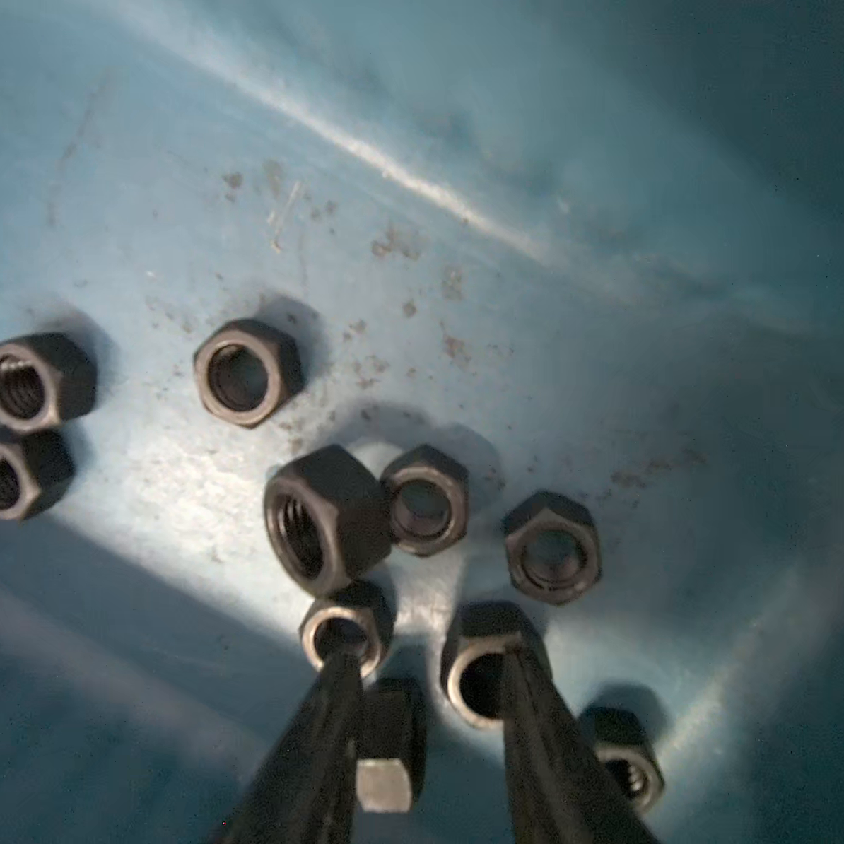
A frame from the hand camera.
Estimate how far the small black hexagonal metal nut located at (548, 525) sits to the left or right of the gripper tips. 2 cm to the right
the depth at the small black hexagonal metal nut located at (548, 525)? 9 cm
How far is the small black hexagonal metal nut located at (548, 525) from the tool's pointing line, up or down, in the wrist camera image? 3 cm up
